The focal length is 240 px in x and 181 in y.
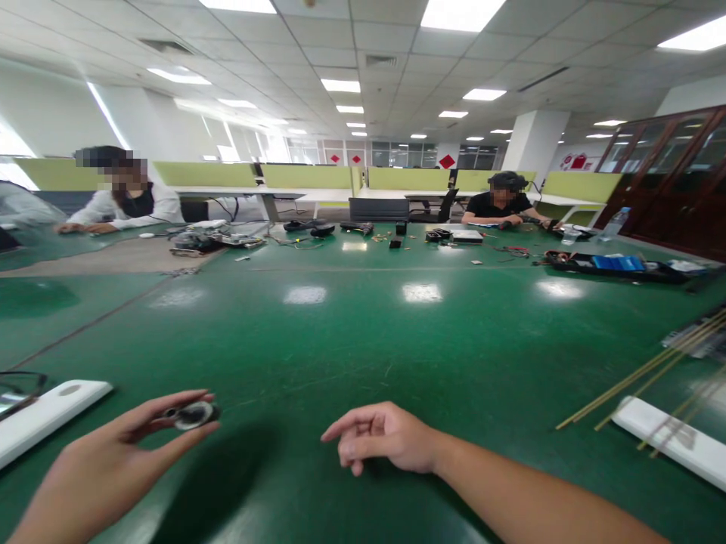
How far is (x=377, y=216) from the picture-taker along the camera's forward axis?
5.922ft

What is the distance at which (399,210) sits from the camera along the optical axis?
1.82m

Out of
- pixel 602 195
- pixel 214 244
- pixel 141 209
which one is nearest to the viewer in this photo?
pixel 214 244

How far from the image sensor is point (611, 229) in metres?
1.11

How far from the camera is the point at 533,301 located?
0.62 m

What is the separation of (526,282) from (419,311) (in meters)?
0.43

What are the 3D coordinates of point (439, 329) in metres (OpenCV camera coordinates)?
(0.184, 0.182, 0.534)

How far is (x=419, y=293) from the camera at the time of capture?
692 millimetres

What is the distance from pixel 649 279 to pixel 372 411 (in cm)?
110.3

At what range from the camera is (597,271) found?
74.8 cm

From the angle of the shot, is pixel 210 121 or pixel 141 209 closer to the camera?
pixel 141 209

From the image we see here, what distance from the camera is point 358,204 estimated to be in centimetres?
174.9

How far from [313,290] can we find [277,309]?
0.413 ft

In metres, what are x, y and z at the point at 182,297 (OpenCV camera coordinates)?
(-0.506, 0.099, 0.757)

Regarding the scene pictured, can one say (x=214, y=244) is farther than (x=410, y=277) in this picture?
Yes

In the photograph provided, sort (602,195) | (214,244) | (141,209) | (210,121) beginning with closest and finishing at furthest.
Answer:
1. (214,244)
2. (141,209)
3. (602,195)
4. (210,121)

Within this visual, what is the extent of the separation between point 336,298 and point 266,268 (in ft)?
1.29

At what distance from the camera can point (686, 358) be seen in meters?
0.39

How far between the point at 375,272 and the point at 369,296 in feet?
0.60

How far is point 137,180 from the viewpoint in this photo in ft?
5.00

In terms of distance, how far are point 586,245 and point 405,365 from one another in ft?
4.44

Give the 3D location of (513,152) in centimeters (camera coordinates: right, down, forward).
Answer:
(346.5, -368.2, 496.3)
